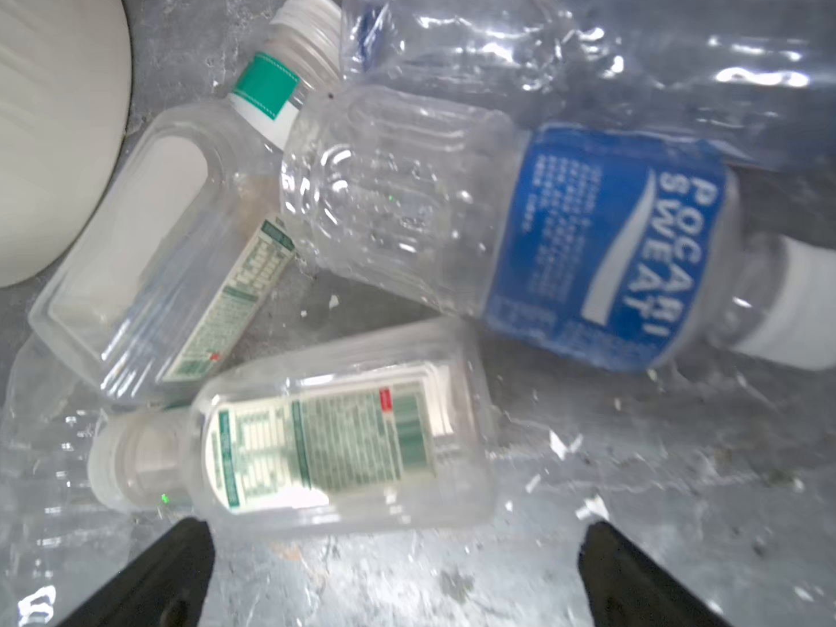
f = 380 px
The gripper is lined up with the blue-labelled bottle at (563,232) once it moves 4cm right and 6cm up.
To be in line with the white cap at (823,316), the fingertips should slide 11cm right.
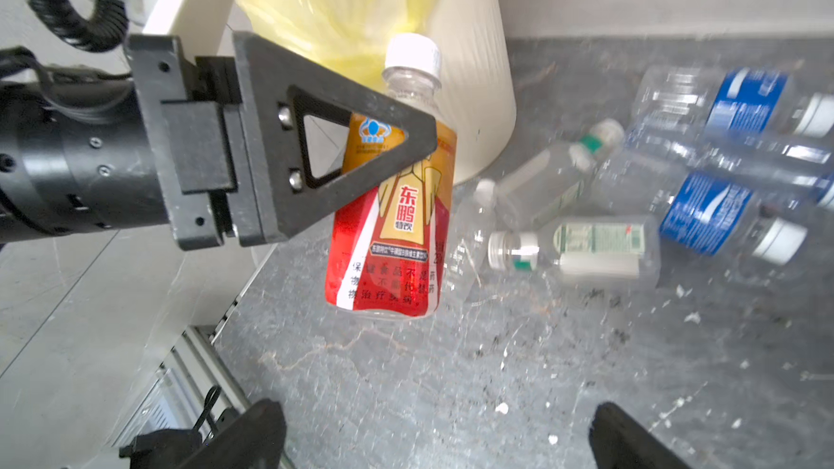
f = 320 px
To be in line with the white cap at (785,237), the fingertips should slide 29cm right.
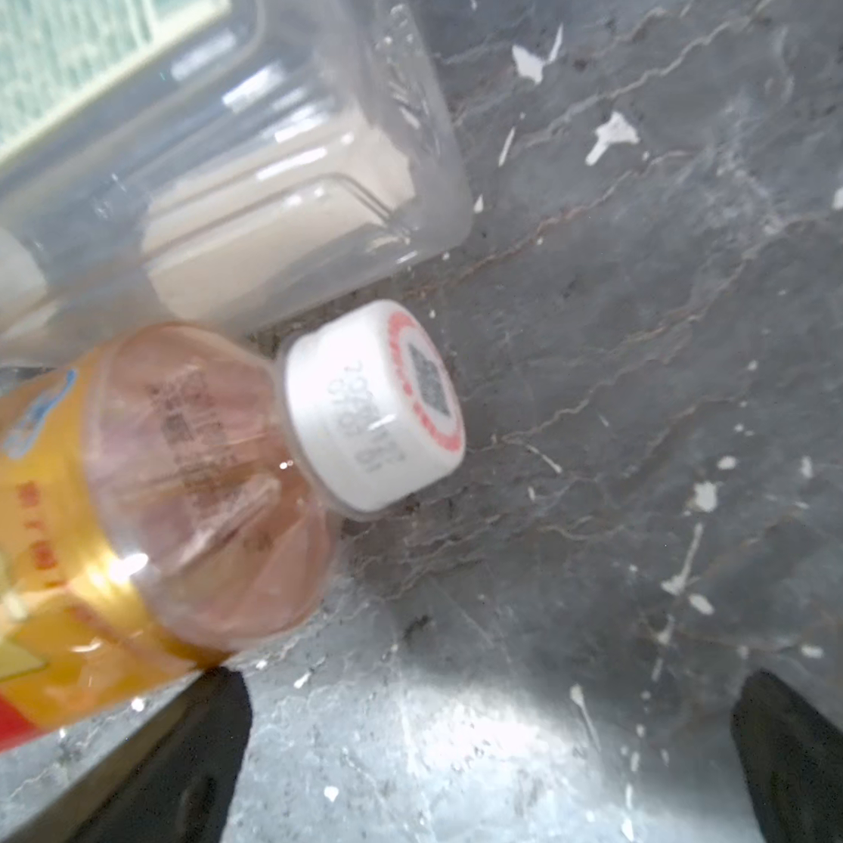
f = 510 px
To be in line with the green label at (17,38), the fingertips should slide 6cm left.
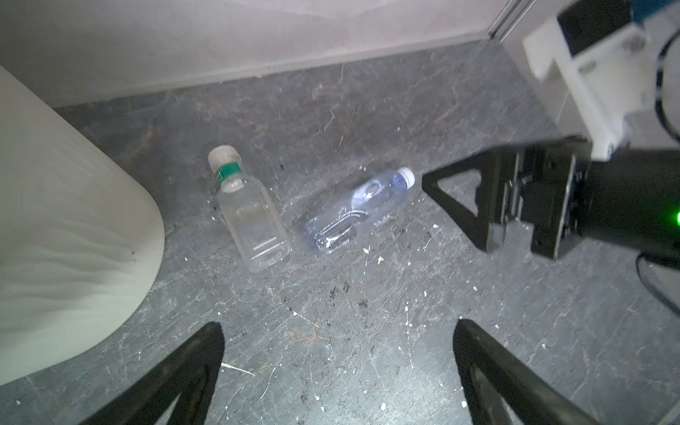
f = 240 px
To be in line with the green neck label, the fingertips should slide 14cm left.
